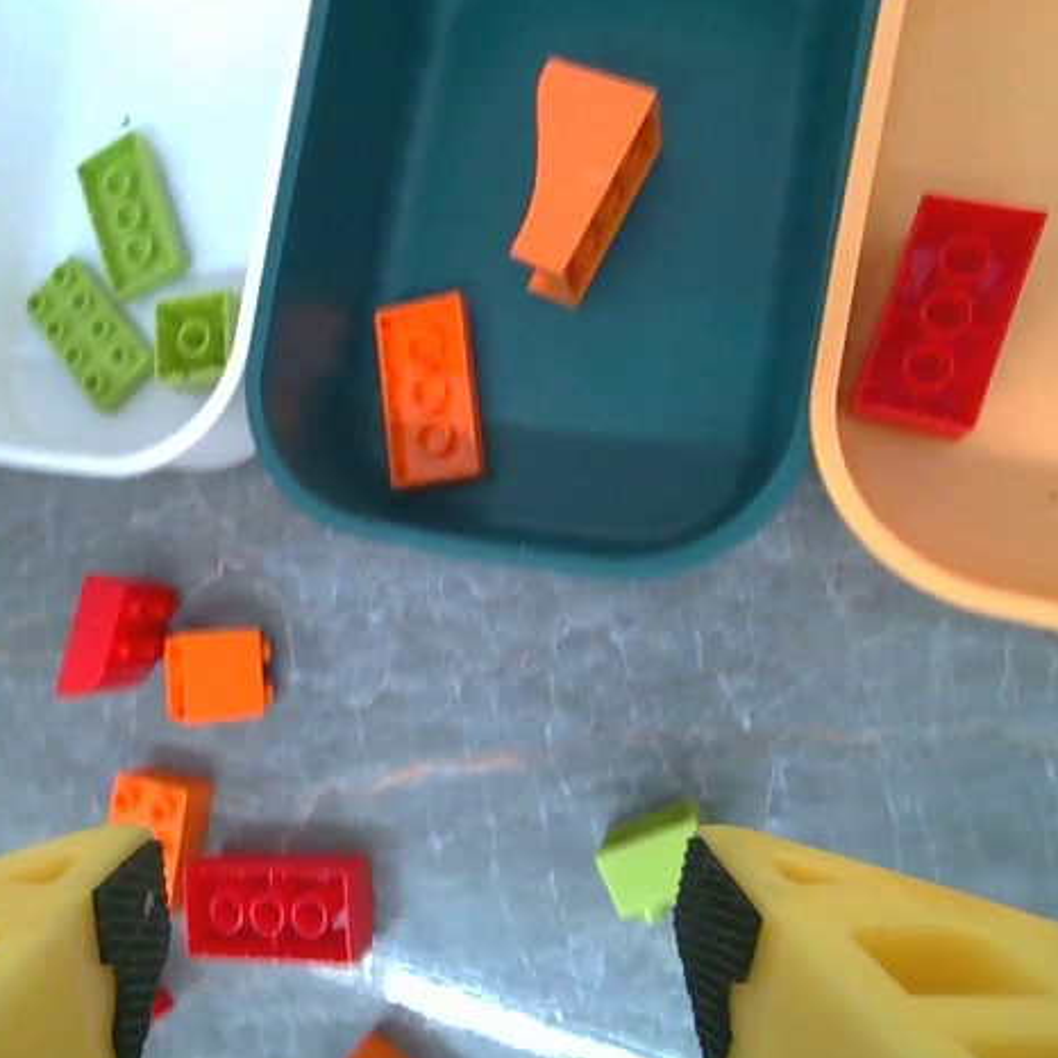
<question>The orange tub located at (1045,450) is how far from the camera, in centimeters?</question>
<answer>~25.5 cm</answer>
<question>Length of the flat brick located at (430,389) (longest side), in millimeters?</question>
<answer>~67 mm</answer>
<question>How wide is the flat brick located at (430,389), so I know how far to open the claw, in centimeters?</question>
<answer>~3.4 cm</answer>
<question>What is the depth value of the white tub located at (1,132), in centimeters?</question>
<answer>~36.3 cm</answer>
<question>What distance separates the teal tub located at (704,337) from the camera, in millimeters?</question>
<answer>~291 mm</answer>
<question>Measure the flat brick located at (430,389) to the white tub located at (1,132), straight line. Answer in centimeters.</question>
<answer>~21.6 cm</answer>
